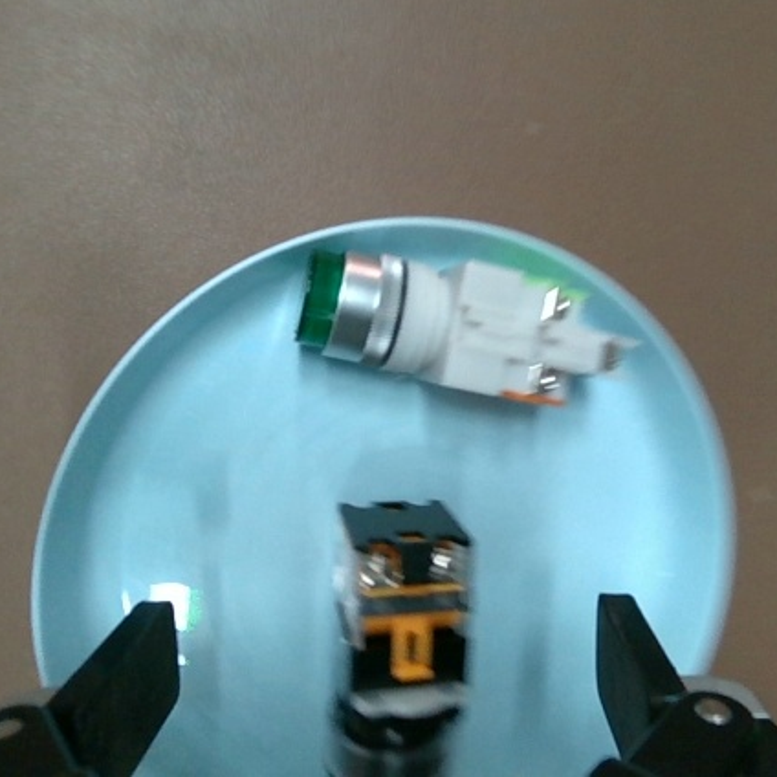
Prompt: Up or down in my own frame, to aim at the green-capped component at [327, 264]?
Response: up

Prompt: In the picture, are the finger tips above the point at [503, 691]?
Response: yes

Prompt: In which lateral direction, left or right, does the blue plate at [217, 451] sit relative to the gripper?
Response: left

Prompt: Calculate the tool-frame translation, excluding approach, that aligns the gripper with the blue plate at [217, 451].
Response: 1.9 inches to the left / 1.3 inches up

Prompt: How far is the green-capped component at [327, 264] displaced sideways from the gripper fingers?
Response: 0.6 inches to the left

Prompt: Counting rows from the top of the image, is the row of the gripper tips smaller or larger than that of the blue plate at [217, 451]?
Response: larger

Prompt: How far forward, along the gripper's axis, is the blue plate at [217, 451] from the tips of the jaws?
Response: ~1.0 inches

